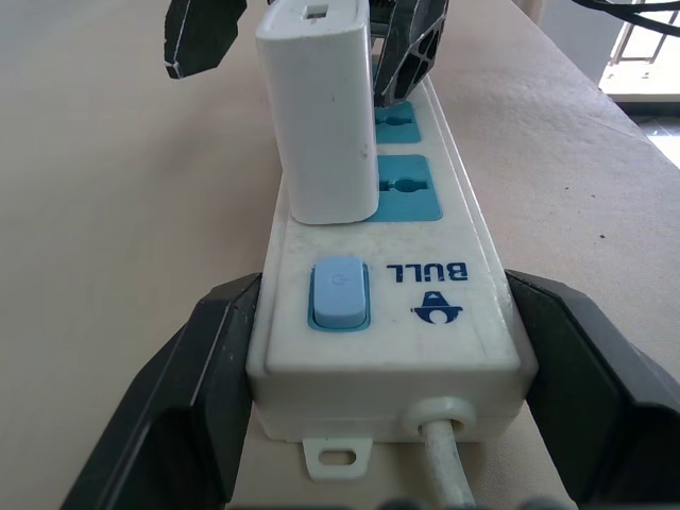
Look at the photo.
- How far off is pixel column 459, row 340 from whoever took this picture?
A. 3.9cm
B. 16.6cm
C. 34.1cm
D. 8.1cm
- D
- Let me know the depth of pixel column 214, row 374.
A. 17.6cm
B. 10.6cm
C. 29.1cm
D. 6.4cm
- D
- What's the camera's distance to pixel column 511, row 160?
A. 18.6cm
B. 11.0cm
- A
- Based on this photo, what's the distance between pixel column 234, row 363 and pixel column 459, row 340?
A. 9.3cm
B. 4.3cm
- B
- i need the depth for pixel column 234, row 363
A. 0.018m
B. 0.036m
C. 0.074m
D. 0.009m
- C
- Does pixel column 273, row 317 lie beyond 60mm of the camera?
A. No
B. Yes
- B
